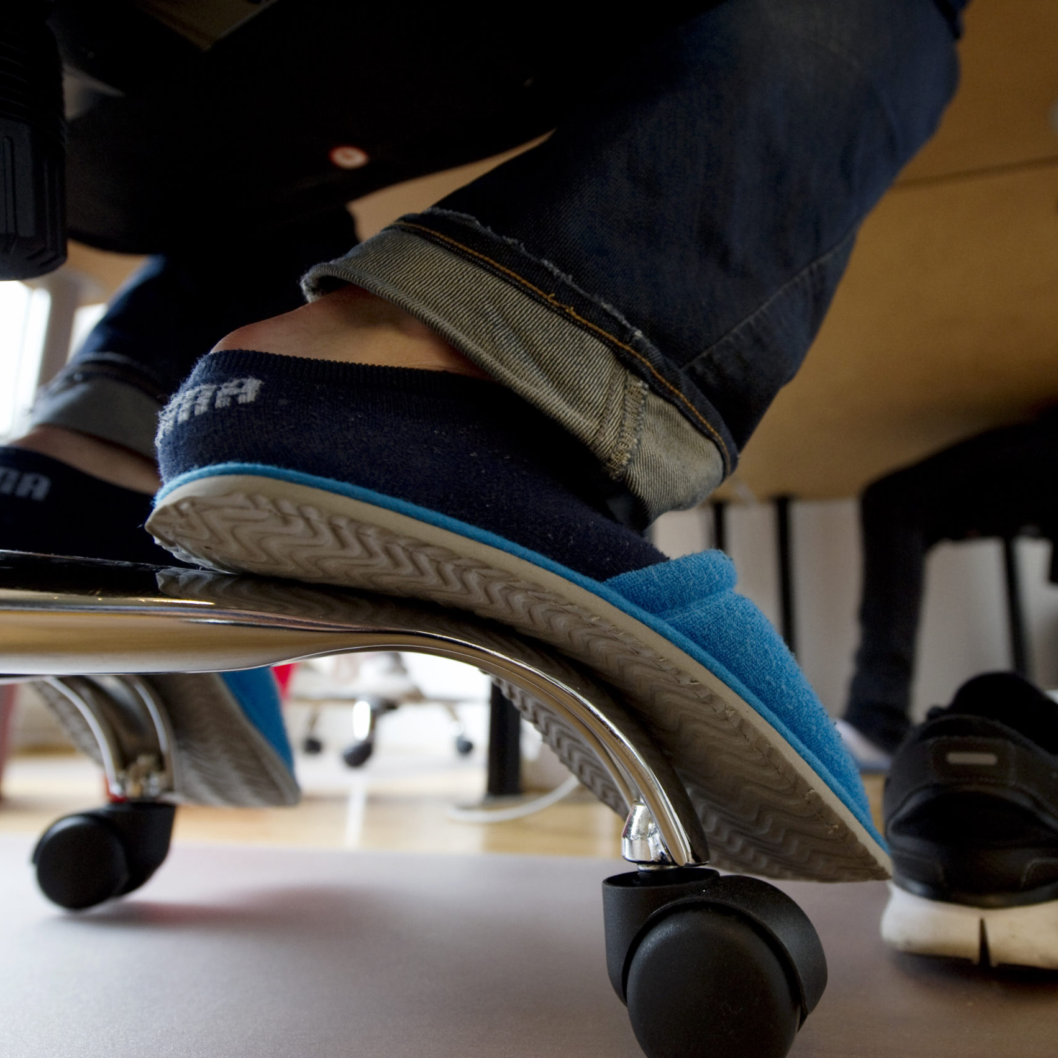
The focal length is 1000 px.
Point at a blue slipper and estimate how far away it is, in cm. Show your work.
Pixel: (592, 621)
Endpoints: (179, 474), (879, 837)
Size in pixels = sqrt((879 - 179)^2 + (837 - 474)^2) = 789 px
Physical size ≈ 25.1 cm
Depth = focal length * physical size / size in pixels = 1000 * 25.1 / 789 = 31.8 cm
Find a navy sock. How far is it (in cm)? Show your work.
Pixel: (407, 451)
Endpoints: (182, 389), (665, 556)
Size in pixels = sqrt((665 - 182)^2 + (556 - 389)^2) = 511 px
Physical size ≈ 15.3 cm
Depth = focal length * physical size / size in pixels = 1000 * 15.3 / 511 = 29.9 cm
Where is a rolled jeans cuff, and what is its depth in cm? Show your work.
Pixel: (538, 360)
Endpoints: (364, 242), (717, 484)
Size in pixels = sqrt((717 - 364)^2 + (484 - 242)^2) = 428 px
Physical size ≈ 13.6 cm
Depth = focal length * physical size / size in pixels = 1000 * 13.6 / 428 = 31.8 cm
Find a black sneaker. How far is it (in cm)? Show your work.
Pixel: (990, 832)
Endpoints: (987, 673), (990, 963)
Size in pixels = sqrt((990 - 987)^2 + (963 - 673)^2) = 290 px
Physical size ≈ 12.5 cm
Depth = focal length * physical size / size in pixels = 1000 * 12.5 / 290 = 43.1 cm
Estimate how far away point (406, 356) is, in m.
0.310
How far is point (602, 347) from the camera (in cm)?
32.5
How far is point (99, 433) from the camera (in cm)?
49.8
